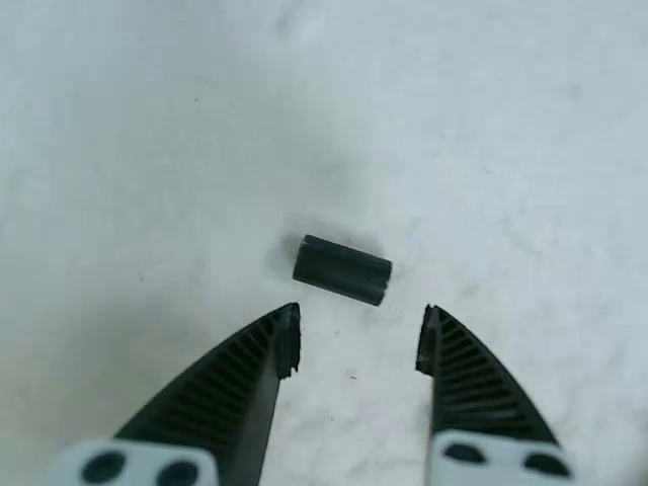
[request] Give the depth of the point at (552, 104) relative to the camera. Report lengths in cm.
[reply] Maybe 17.0 centimetres.
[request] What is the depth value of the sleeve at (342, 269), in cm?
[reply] Approximately 15.8 centimetres.
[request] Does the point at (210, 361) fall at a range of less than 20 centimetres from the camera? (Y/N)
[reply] Y.
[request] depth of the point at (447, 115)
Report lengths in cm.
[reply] I'd estimate 17.1 centimetres.
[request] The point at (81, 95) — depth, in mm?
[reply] It's 174 millimetres away.
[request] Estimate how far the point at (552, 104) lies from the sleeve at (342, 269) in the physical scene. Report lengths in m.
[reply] 0.099 metres or so.
